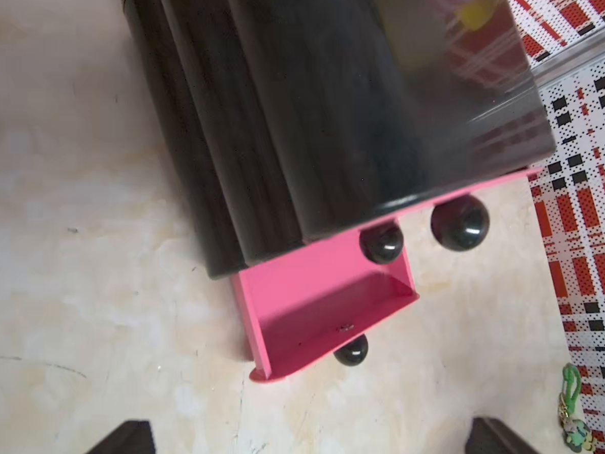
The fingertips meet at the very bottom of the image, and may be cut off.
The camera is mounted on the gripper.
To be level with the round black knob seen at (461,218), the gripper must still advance 11 centimeters.
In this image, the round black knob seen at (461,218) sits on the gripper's right.
